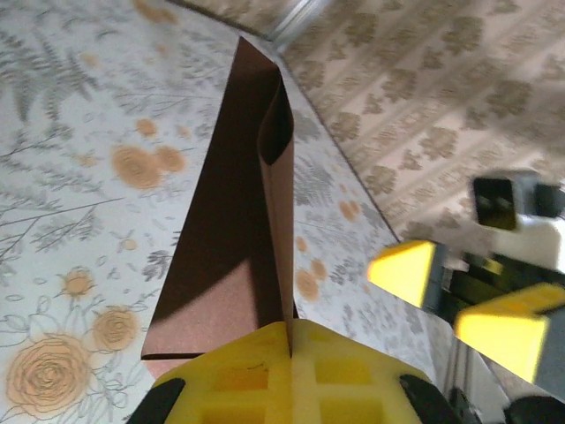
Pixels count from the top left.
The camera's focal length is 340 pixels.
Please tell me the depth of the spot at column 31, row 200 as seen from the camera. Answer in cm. 22.7 cm.
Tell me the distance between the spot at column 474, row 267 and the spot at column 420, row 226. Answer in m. 0.453 m or so.
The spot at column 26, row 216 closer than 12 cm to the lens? no
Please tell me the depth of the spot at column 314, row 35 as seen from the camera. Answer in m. Its depth is about 0.752 m.
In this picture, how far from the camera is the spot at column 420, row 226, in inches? 28.2 in from the camera.
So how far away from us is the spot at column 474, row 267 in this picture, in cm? 28.1 cm, roughly.
